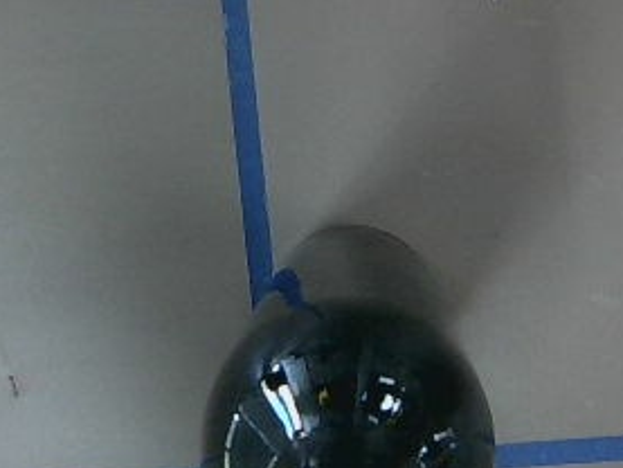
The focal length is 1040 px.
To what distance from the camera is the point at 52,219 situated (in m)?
0.412

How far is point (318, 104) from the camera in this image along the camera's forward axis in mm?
396

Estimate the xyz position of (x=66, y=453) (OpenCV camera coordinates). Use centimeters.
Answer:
(-9.7, 8.6, 42.7)

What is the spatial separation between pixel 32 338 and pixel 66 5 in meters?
0.132

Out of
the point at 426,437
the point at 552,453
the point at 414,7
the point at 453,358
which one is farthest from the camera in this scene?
the point at 552,453

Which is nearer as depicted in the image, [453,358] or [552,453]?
[453,358]

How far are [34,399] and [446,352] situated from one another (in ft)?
0.723

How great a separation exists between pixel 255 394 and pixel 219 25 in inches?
7.47

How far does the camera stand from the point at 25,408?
16.75 inches

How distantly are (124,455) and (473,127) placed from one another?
18.9 centimetres

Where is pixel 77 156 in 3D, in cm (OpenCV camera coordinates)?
(-9.1, -3.0, 40.7)

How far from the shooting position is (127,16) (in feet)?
1.299

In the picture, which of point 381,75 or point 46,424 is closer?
point 381,75

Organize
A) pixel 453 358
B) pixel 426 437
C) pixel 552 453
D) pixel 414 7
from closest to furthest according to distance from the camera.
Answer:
pixel 426 437 < pixel 453 358 < pixel 414 7 < pixel 552 453

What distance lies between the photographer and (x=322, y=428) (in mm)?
234

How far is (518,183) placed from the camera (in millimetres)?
396

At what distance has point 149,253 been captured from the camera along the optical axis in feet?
1.349

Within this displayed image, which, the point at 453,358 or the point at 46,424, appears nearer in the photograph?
the point at 453,358

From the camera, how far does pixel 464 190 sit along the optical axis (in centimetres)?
39.8

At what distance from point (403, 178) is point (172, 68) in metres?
0.099

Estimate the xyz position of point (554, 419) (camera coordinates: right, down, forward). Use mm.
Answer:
(94, 71, 410)

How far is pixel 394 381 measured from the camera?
24.3 centimetres

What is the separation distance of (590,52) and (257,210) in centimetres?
14.0
